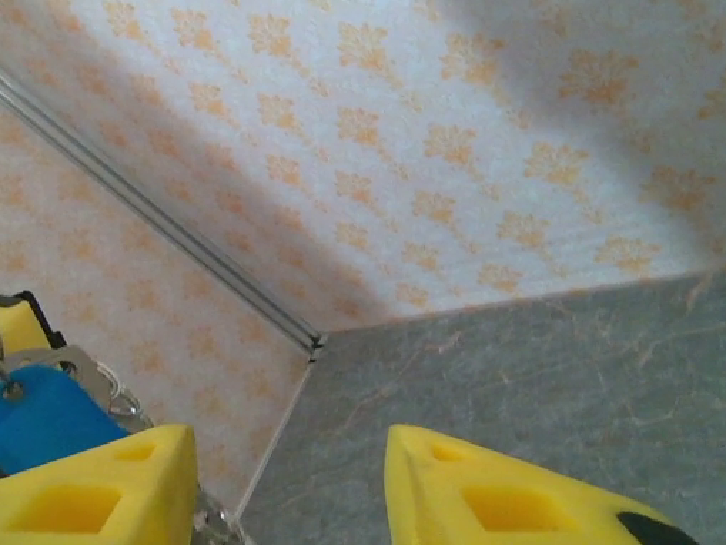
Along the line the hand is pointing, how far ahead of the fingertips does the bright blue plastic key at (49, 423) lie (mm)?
About 19 mm along the axis.

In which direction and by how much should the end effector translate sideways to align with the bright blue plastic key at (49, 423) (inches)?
2.0 in left, approximately.

